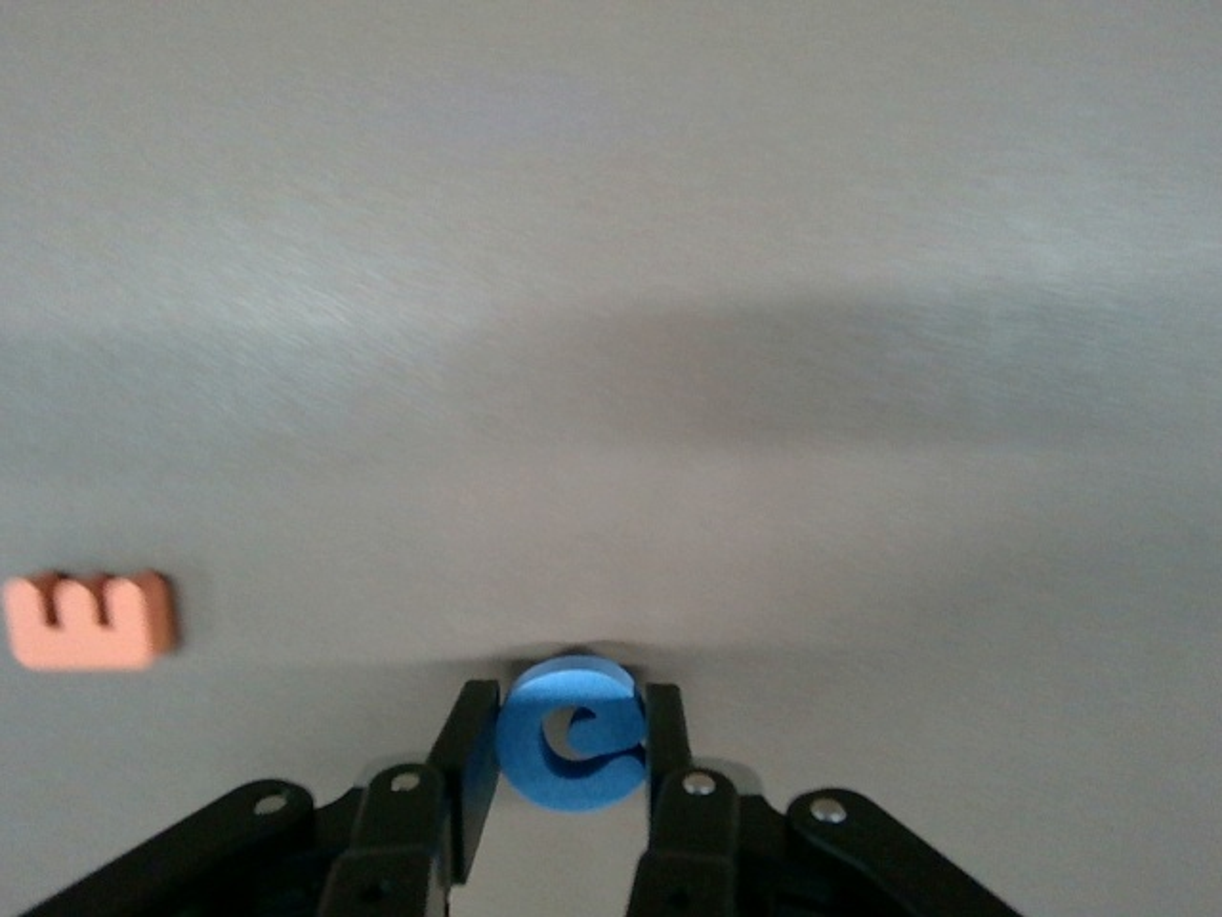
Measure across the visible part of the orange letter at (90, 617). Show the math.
Real span: about 2.1 cm
Endpoints: (89, 578), (92, 669)
Apparent span = sqrt((92 - 89)^2 + (669 - 578)^2) = 91 px
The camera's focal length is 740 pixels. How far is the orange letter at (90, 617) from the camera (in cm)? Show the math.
Distance = focal length * real span / apparent span = 740 * 2.1 / 91 = 17.1 cm
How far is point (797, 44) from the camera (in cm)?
14.5
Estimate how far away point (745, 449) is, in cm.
15.8
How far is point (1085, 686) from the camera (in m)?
0.17
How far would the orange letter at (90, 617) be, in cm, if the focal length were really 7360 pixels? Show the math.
Distance = focal length * real span / apparent span = 7360 * 2.1 / 91 = 169.8 cm
